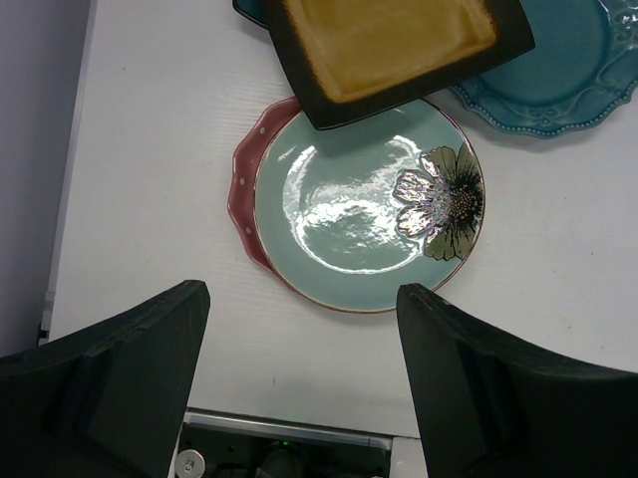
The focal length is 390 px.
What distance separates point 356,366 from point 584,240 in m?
0.244

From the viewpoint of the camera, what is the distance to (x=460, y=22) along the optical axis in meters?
0.321

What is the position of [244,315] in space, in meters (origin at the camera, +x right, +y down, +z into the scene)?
(-0.068, 0.066, 0.373)

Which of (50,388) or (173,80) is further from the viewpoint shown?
(173,80)

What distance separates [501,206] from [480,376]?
32.7 cm

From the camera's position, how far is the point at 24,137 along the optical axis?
36.4 centimetres

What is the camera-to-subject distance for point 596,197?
14.19 inches

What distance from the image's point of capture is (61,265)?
38.3 cm

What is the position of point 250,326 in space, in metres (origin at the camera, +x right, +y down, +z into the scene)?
(-0.062, 0.077, 0.372)

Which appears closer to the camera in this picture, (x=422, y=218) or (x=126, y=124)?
(x=422, y=218)

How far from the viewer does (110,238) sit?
1.249 ft

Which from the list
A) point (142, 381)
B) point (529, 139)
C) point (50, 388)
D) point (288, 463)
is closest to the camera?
point (50, 388)

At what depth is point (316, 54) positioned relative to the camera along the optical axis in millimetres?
332

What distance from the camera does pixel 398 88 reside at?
0.312m

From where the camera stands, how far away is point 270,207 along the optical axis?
1.129ft

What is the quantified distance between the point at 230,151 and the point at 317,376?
23.1 cm

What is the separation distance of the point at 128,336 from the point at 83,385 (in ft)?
0.065

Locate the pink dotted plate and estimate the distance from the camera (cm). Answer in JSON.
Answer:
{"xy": [242, 194], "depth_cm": 35.1}
